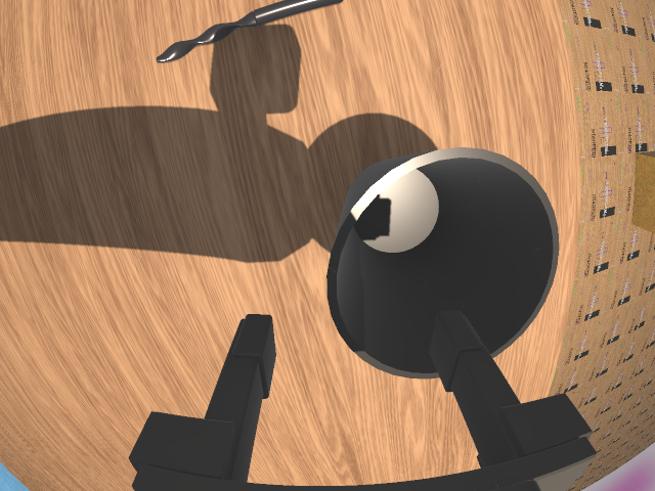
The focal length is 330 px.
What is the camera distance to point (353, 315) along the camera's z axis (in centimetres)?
11.8

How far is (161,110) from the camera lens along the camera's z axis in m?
0.167

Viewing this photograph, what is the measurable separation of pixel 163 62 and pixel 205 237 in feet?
0.372

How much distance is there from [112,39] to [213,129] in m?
0.100

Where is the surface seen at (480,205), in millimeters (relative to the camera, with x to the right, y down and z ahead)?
(71, -19, 139)

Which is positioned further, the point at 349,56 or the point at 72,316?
the point at 72,316

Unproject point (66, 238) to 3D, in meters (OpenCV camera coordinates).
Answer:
(-0.199, -0.005, 0.192)

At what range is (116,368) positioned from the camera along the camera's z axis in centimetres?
23.5

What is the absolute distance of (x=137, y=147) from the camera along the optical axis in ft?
0.569

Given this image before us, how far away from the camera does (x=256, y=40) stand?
155 mm

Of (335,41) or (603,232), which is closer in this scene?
(335,41)

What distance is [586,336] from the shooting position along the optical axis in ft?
4.726

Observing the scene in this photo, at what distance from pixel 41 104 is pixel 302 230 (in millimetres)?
218

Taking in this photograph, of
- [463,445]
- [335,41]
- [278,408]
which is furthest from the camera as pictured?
[463,445]

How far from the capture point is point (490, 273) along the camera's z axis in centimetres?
13.5

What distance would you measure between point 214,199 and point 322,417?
7.83 inches

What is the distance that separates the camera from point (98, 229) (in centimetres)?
19.1
